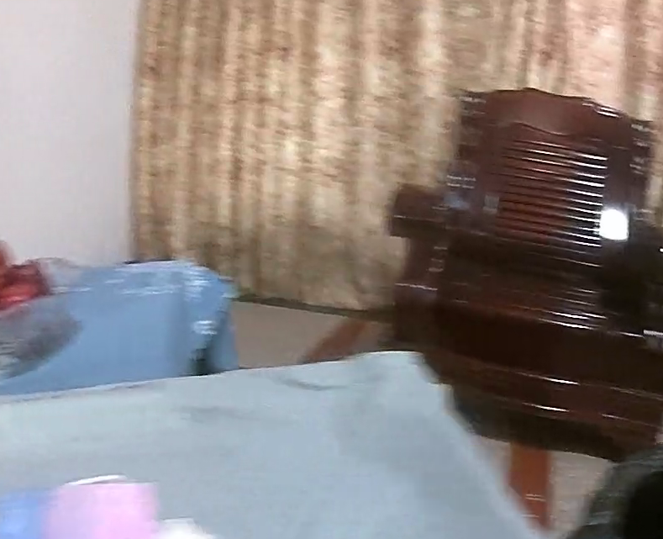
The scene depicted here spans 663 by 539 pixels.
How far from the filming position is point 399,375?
45.9 centimetres

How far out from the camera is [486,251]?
1737mm

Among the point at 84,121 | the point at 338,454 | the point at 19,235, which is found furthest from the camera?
the point at 84,121

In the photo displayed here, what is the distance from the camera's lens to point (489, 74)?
72.23 inches

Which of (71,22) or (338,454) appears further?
(71,22)

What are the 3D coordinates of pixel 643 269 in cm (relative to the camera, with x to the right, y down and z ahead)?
(83.0, -4.3, 121.3)

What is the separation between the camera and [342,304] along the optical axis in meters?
2.285

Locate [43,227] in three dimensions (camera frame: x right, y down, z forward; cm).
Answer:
(-121.0, -24.3, 194.8)

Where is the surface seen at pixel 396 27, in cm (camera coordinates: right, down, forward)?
(24.4, -102.0, 196.2)

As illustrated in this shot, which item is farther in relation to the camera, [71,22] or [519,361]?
[71,22]

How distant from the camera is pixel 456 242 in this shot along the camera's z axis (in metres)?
1.489

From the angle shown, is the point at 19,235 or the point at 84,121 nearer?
the point at 19,235

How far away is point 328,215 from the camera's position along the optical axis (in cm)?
222.9

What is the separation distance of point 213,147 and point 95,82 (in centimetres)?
66.4

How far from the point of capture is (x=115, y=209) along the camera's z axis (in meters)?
2.380

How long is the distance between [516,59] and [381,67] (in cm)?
54.4

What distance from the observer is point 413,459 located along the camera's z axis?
1.177 ft

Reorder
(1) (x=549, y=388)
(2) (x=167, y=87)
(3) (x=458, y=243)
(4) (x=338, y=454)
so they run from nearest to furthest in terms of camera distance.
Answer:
(4) (x=338, y=454), (1) (x=549, y=388), (3) (x=458, y=243), (2) (x=167, y=87)

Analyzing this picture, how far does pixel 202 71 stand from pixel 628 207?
6.131ft

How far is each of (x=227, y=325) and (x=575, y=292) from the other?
1.059 metres

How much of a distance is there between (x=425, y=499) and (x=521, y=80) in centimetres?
183.5

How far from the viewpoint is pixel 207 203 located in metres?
2.379

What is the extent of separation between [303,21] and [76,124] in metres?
1.066
